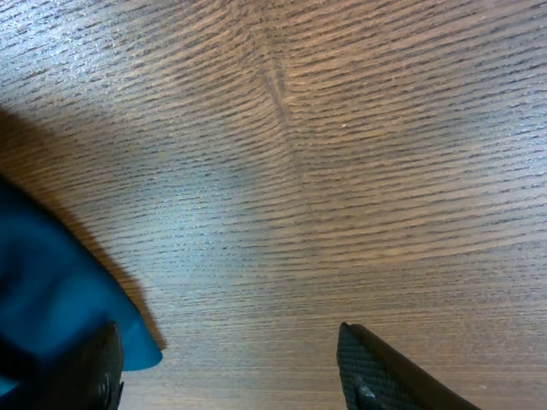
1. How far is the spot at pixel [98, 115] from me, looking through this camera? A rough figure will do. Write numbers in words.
Eleven centimetres
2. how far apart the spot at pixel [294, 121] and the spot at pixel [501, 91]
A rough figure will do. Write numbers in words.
Five centimetres
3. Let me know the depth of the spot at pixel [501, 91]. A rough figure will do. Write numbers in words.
Ten centimetres
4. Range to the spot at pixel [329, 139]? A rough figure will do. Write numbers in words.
Eleven centimetres
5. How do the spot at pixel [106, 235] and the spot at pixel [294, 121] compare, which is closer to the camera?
The spot at pixel [294, 121]
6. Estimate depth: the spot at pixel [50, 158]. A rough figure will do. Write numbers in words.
Twelve centimetres
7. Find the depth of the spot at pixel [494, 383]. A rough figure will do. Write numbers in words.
Eighteen centimetres
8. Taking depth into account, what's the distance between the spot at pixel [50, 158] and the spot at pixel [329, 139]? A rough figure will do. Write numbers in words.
Nine centimetres
